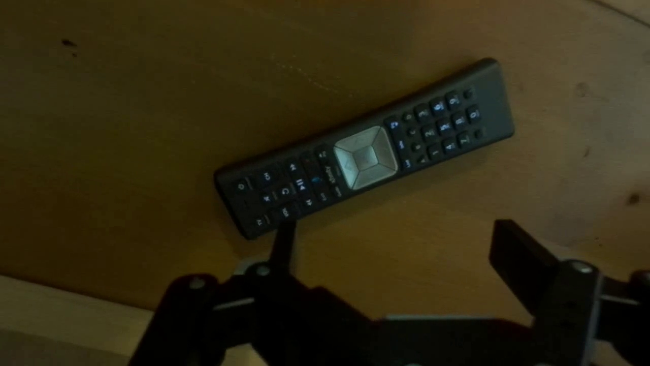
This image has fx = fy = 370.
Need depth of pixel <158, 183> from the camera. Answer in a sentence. It's 255mm away.
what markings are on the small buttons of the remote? small light-colored symbols and characters
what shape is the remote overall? it's a long, slim bar that gets a bit wider at the ends.
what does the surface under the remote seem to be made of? it looks like it's made of wood.
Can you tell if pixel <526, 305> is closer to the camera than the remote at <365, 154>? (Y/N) Y
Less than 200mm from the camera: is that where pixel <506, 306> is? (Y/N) N
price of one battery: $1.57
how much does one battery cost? one battery costs $1.57.
